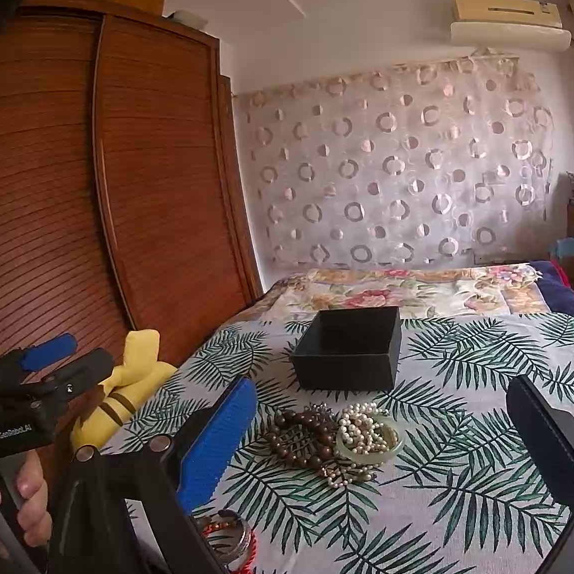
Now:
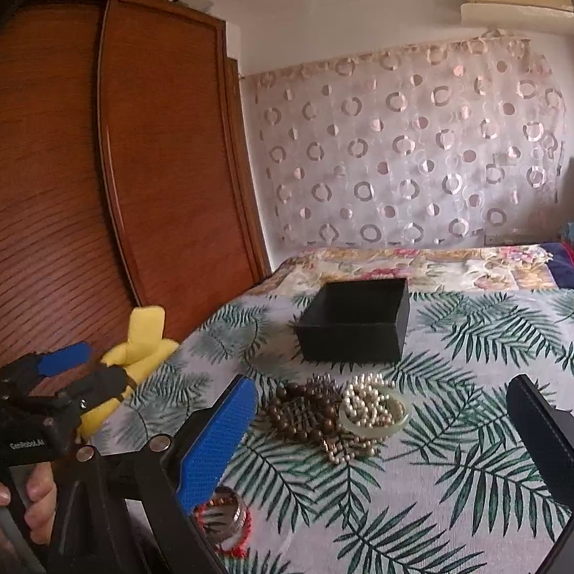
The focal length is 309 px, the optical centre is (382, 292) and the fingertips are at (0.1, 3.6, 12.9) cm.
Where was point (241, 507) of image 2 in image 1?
[246, 530]
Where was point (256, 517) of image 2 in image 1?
[260, 539]
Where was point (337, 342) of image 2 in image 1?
[331, 370]
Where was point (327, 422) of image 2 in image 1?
[325, 449]
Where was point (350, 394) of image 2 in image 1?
[346, 422]
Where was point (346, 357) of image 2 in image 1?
[341, 386]
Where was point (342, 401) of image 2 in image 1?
[339, 429]
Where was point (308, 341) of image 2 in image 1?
[304, 370]
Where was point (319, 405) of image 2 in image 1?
[316, 433]
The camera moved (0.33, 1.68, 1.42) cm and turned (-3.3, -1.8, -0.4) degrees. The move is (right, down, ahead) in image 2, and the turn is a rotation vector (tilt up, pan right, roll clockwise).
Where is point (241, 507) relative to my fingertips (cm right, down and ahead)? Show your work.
Same point in image 1: (246, 530)
Lens distortion: too large to triangulate
Estimated depth ≈ 19.5 cm
Right of the camera ≈ -12.0 cm
Down from the camera ≈ 18.4 cm
Offset = (right, down, depth) - fingertips = (-12.0, 18.4, 19.5) - (0.1, 3.6, 12.9) = (-12.1, 14.8, 6.6) cm
Would closing now pinch that exact spot? no
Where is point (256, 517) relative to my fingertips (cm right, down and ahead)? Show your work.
Same point in image 1: (260, 539)
Lens distortion: too large to triangulate
Estimated depth ≈ 19.2 cm
Right of the camera ≈ -10.6 cm
Down from the camera ≈ 19.0 cm
Offset = (right, down, depth) - fingertips = (-10.6, 19.0, 19.2) - (0.1, 3.6, 12.9) = (-10.7, 15.4, 6.3) cm
Would closing now pinch that exact spot? no
